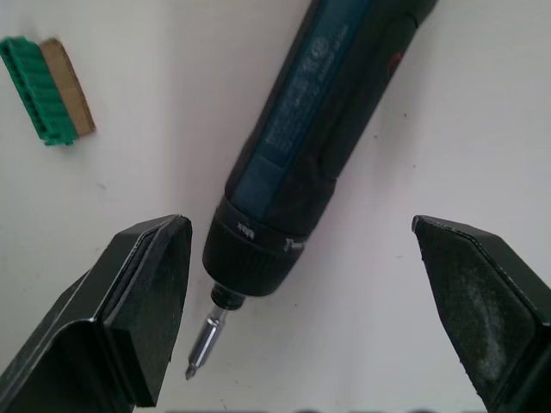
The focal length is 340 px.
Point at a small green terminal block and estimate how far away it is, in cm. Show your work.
Pixel: (21, 56)
Edges: (22, 98), (53, 83)
Apparent span = √((53 − 22)² + (98 − 83)²) = 34 px
True span ≈ 1.5 cm
Depth = focal length × true span / apparent span = 340 × 1.5 / 34 = 15.0 cm
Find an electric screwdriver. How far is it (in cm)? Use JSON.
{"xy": [350, 43], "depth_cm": 10.2}
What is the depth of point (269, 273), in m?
0.128
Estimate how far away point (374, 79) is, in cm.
10.7
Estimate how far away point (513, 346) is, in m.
0.062
